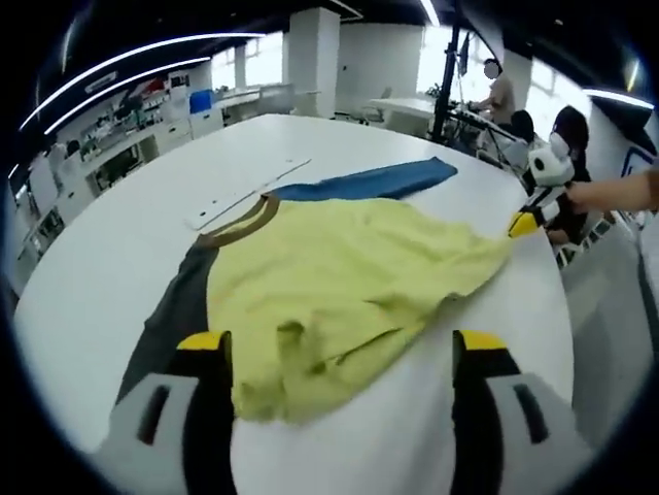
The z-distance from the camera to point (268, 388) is 14 centimeters.
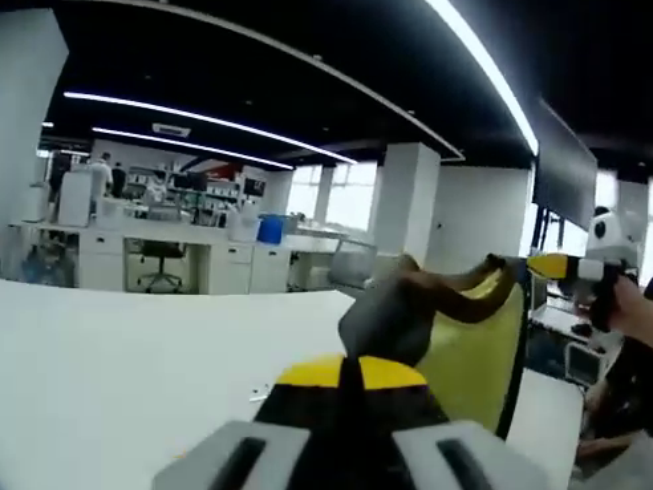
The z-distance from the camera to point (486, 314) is 17 centimeters.
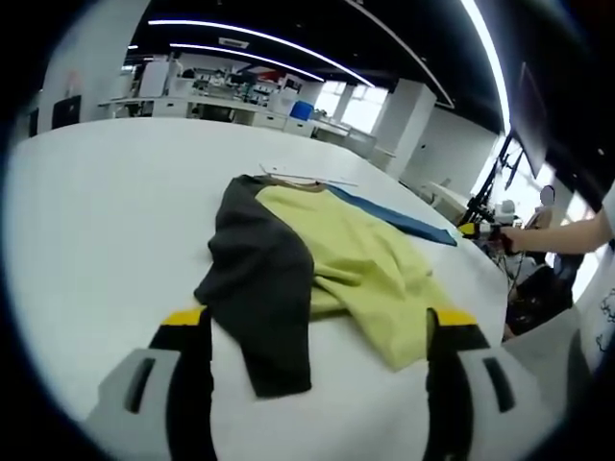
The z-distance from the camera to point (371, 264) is 25 centimeters.
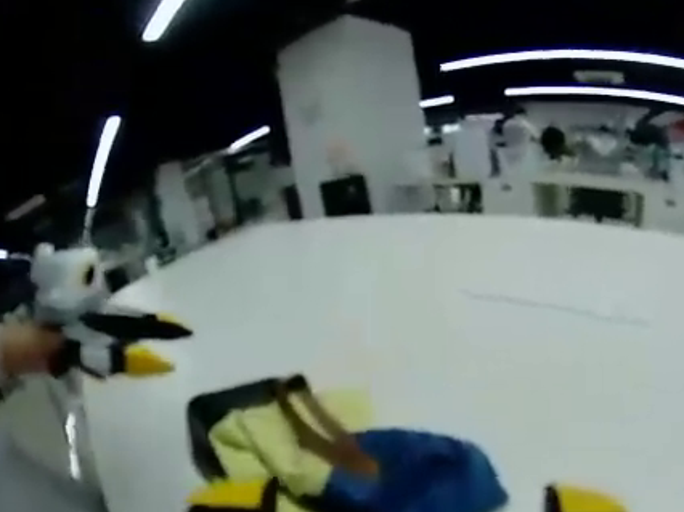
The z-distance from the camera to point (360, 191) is 282 centimeters.
